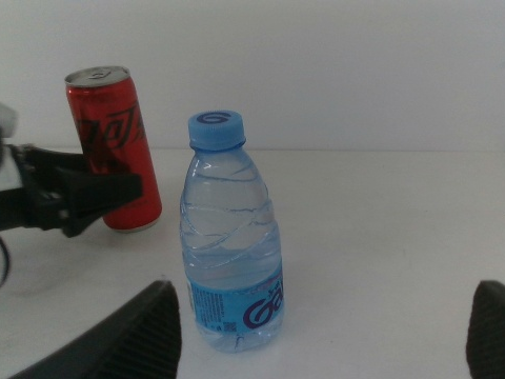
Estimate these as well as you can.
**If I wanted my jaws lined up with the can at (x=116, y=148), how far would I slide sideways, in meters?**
left 0.172

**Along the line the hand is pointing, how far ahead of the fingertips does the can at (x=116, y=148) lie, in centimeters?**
31.3

